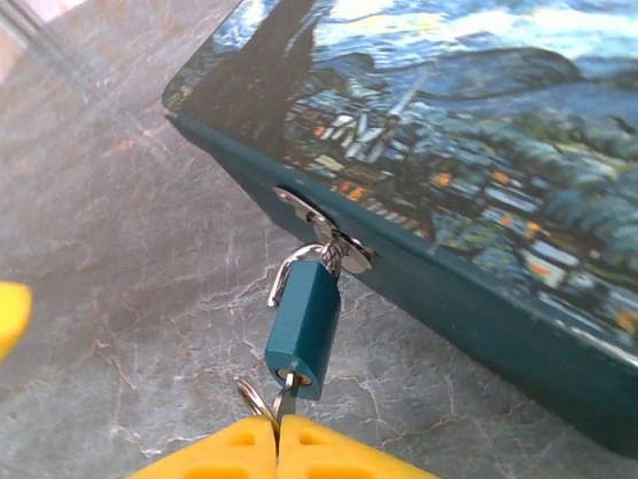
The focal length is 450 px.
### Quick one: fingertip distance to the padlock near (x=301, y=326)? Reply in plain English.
The padlock near (x=301, y=326) lies roughly 2.5 centimeters from the fingertips.

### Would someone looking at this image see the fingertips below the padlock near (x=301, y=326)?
Yes.

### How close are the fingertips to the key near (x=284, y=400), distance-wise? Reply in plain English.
Straight-line range from the fingertips to the key near (x=284, y=400): 0.8 centimeters.

